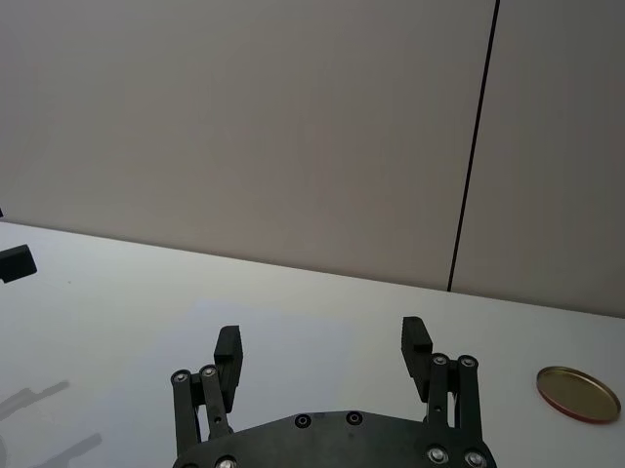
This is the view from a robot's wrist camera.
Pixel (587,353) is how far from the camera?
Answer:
41.5 centimetres.
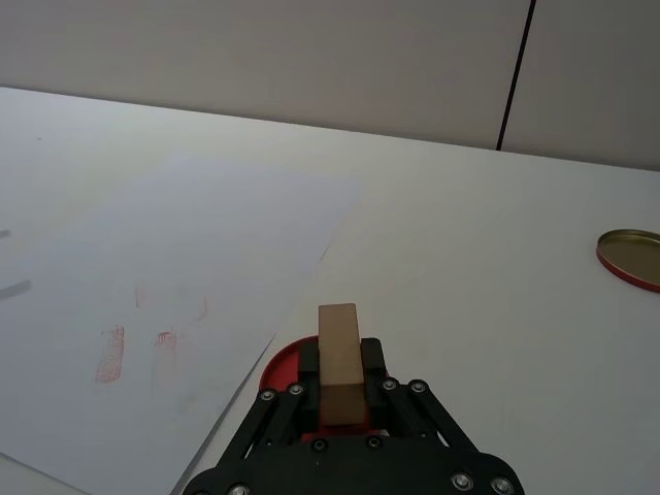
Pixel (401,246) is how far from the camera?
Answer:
30.5 centimetres.
